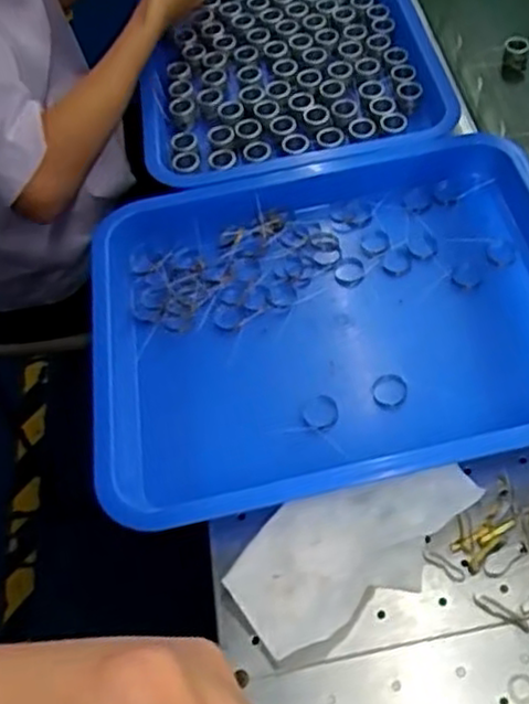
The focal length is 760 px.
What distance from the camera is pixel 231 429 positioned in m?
0.57

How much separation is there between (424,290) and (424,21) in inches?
14.98

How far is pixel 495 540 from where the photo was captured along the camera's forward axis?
0.50 metres

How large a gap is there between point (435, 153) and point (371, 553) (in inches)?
13.62

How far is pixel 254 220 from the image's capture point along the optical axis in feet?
2.16

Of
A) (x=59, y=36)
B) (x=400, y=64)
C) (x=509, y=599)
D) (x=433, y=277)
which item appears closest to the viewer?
(x=509, y=599)

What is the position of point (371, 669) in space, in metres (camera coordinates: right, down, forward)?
(0.065, 0.187, 0.475)

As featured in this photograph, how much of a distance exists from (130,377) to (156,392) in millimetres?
32

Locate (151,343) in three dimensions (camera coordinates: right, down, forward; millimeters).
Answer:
(-89, -8, 618)

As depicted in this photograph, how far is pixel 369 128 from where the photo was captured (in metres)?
0.68

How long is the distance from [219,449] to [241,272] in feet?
0.52

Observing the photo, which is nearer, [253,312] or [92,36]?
[253,312]

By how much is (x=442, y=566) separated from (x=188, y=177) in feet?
1.25

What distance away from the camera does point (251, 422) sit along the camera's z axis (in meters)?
0.57

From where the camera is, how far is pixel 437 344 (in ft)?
1.91

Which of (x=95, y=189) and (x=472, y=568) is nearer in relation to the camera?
(x=472, y=568)

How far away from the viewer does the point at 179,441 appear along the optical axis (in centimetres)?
56.5

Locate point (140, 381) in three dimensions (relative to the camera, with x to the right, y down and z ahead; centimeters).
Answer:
(-9.5, 2.1, 60.6)

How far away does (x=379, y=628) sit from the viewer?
48.5cm

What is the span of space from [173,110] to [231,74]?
72mm

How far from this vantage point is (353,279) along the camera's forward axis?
2.044 feet

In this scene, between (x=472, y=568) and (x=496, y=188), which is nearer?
(x=472, y=568)

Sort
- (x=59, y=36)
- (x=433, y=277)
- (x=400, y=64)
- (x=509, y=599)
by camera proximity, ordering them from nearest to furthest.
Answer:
(x=509, y=599)
(x=433, y=277)
(x=400, y=64)
(x=59, y=36)
